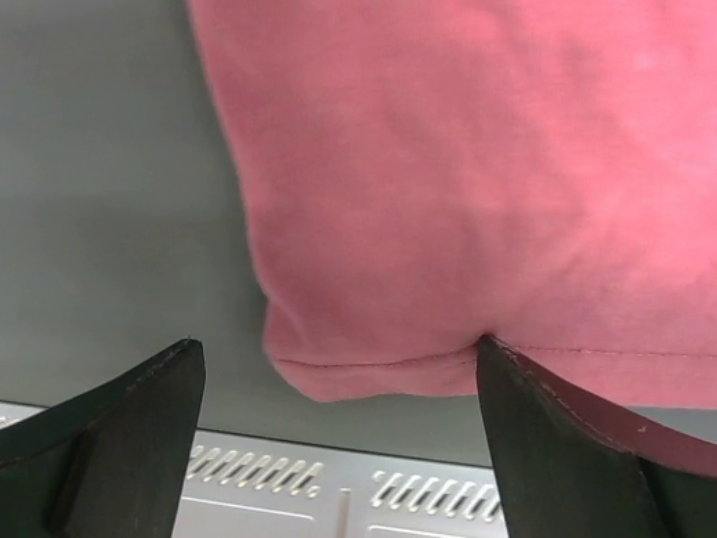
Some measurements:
### Is pixel (x=424, y=286) more distant from the camera than 90 millimeters? (yes/no)
yes

### What distance is pixel (x=86, y=490) from the camera at in mm? Digits only.
80

### what is distance between pixel (x=509, y=94) and pixel (x=532, y=203)
Give it in mm. Digits only.
26

### How far is pixel (x=605, y=53) from me, looking through this camera in mm? Digits only.
96

### How far do you reckon pixel (x=605, y=53) is from pixel (x=424, y=286) in mm? Digits only.
65

### Is pixel (x=509, y=94) or is pixel (x=148, y=228) the farther one from the camera?
pixel (x=148, y=228)

